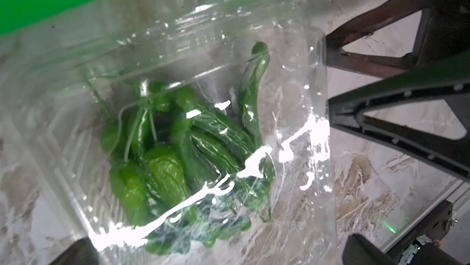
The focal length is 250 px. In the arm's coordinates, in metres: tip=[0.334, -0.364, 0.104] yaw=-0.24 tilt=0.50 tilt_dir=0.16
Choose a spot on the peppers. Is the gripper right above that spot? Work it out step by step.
Peppers: at (163, 168)
Where the gripper would land: (175, 169)
Offset right in the picture ≈ -0.008 m
Offset up in the picture ≈ 0.001 m
Picture right, in the arm's axes = (cos(yaw), sin(yaw)) = (cos(-0.24), sin(-0.24)) = (0.971, -0.238)
Picture up, in the arm's axes = (-sin(yaw), cos(yaw)) = (0.238, 0.971)
Move = offset right * picture right + offset up * picture up = -0.008 * (0.971, -0.238) + 0.001 * (0.238, 0.971) = (-0.008, 0.003) m
New position = tip + move = (0.334, -0.364) + (-0.008, 0.003) = (0.326, -0.361) m
Length of the move = sqrt((-0.008)^2 + 0.003^2) = 0.009 m
Lined up (within 0.02 m)? 0.009 < 0.02, so yes
